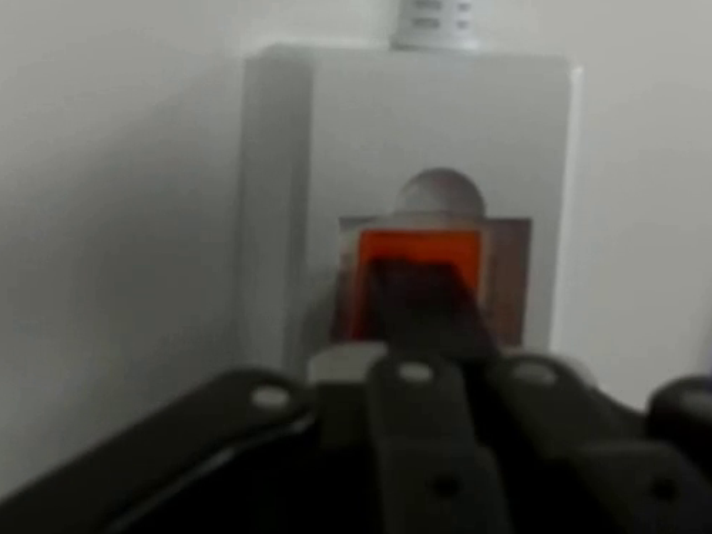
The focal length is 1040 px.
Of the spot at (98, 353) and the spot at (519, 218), the spot at (519, 218) is higher.
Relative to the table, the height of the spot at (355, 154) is 3.2cm.
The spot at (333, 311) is 3.3cm above the table.
